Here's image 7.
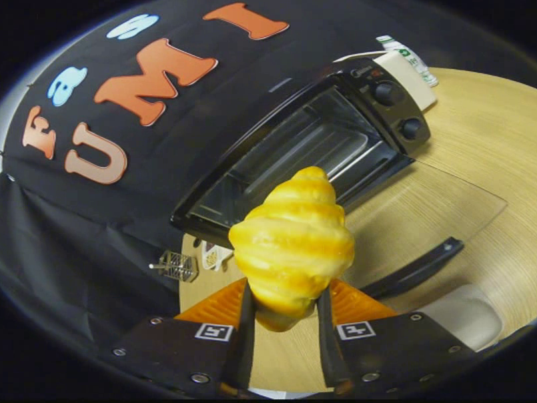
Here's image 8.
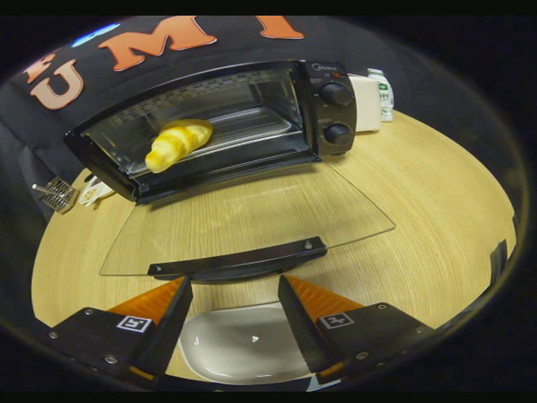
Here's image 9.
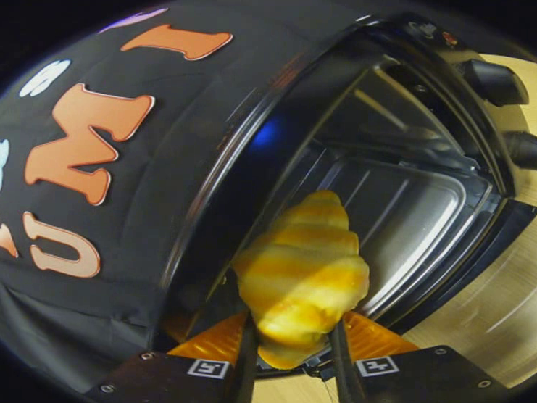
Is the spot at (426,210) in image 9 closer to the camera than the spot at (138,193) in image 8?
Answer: Yes
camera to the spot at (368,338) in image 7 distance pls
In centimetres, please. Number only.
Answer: 5.8
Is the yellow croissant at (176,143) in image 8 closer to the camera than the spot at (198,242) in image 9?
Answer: No
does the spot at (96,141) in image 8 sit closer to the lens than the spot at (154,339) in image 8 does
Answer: No
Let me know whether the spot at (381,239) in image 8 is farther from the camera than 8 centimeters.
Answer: Yes
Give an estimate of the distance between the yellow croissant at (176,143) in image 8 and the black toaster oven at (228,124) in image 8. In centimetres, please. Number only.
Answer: 10.0
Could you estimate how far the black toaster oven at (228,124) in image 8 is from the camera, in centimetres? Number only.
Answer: 27.3
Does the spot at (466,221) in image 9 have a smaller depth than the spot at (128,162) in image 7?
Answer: Yes
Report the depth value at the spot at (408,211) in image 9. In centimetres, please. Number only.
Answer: 13.6
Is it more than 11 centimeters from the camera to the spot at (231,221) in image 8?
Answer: Yes
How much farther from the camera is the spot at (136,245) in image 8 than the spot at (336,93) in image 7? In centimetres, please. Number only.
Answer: 4.2
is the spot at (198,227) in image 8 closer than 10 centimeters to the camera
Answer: No
